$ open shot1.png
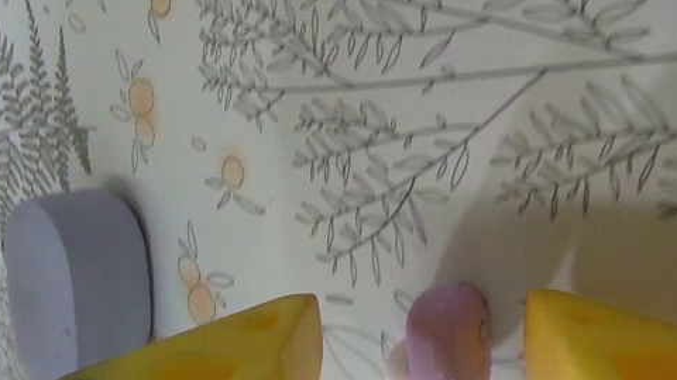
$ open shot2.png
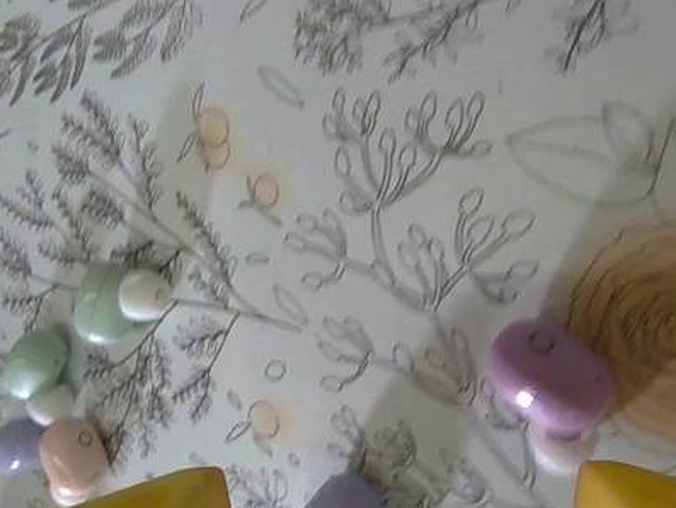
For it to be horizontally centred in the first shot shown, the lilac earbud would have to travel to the left.
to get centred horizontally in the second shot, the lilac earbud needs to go left.
